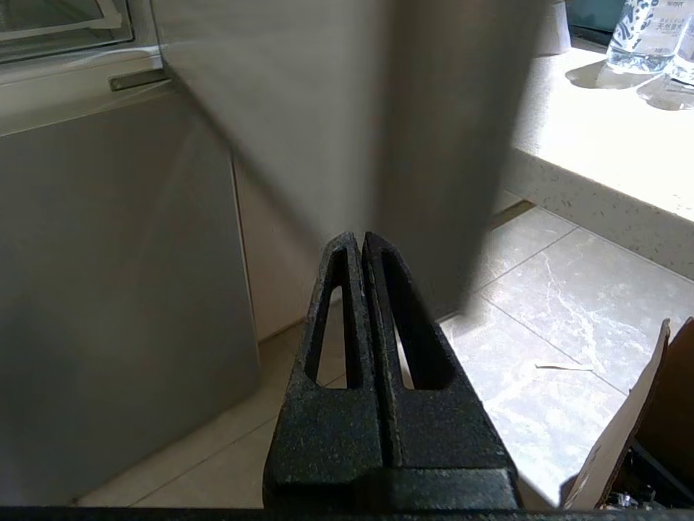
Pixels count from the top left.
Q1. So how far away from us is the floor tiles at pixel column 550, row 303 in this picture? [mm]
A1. 1324 millimeters

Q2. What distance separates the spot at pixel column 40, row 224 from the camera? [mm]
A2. 573 millimeters

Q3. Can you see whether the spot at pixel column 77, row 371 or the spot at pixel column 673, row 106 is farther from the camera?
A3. The spot at pixel column 77, row 371

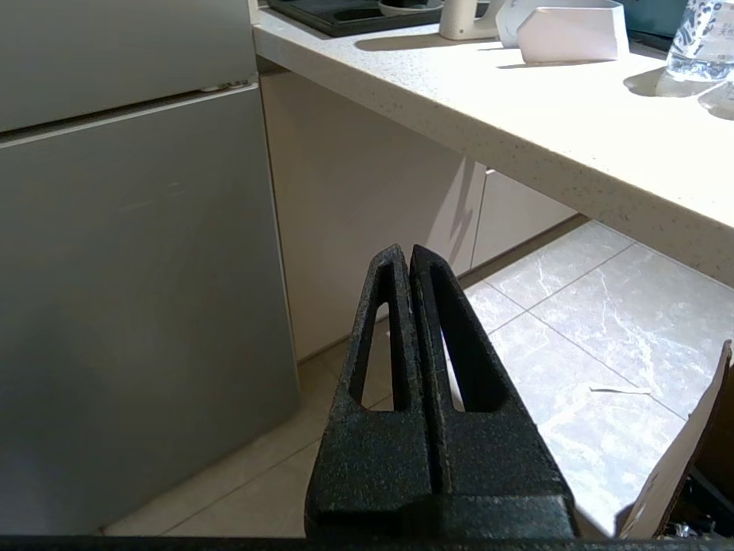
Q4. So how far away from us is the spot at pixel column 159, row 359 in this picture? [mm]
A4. 767 millimeters

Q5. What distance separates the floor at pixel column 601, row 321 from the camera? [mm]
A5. 1295 millimeters

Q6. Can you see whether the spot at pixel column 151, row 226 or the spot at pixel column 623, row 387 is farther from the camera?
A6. The spot at pixel column 623, row 387

